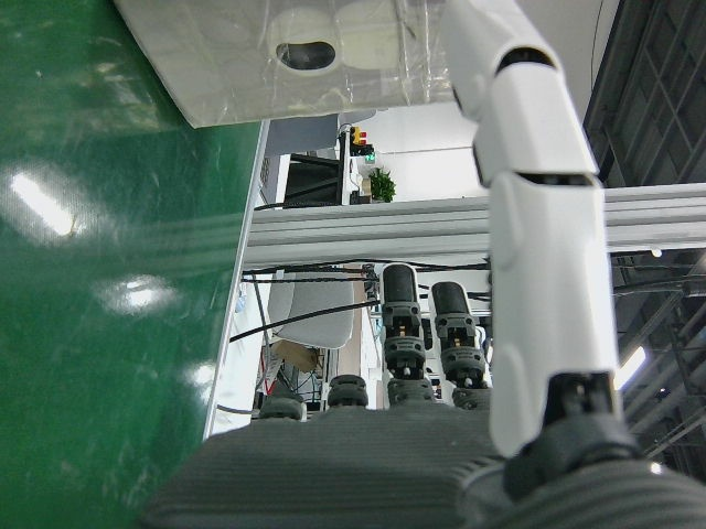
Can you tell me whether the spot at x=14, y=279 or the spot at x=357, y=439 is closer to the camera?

spot at x=357, y=439

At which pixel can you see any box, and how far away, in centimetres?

x=297, y=55, 22.5cm

